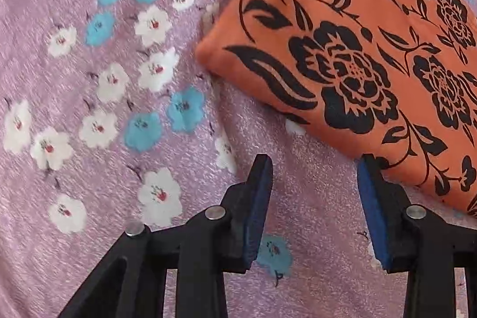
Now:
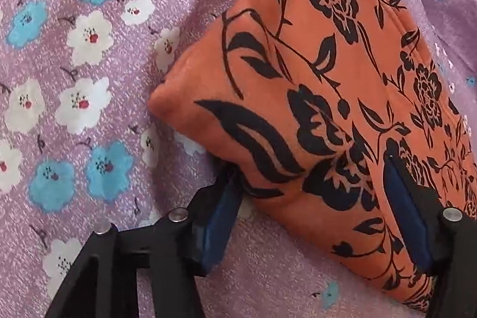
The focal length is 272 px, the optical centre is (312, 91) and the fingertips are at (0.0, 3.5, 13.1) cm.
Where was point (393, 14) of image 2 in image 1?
out of view
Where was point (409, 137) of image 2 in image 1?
[439, 54]
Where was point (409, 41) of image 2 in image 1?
out of view
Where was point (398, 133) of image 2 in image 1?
[427, 52]
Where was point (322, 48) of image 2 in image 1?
out of view
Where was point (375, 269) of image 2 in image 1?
[417, 175]
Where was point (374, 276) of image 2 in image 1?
[419, 182]
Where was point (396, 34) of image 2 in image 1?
out of view
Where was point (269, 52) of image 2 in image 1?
[282, 6]
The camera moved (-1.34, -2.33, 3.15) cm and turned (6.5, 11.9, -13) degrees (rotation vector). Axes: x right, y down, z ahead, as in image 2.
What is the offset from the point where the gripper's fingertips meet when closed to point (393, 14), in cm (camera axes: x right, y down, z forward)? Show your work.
Same point in image 1: out of view, so can't triangulate
Estimated depth ~ 25.7 cm
Right of the camera ~ 8.1 cm
Down from the camera ~ -7.7 cm
Offset = (right, down, depth) - fingertips = (8.1, -7.7, 25.7) - (0.0, 3.5, 13.1) = (8.1, -11.2, 12.6) cm
Would the fingertips close on that exact spot? no
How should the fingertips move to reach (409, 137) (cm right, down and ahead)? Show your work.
Same point in image 1: (439, 54)
Lens distortion: too large to triangulate
Estimated depth ~ 21.6 cm
Right of the camera ~ 8.1 cm
Down from the camera ~ 3.8 cm
Offset = (right, down, depth) - fingertips = (8.1, 3.8, 21.6) - (0.0, 3.5, 13.1) = (8.1, 0.3, 8.5) cm
Would the fingertips close on that exact spot? no
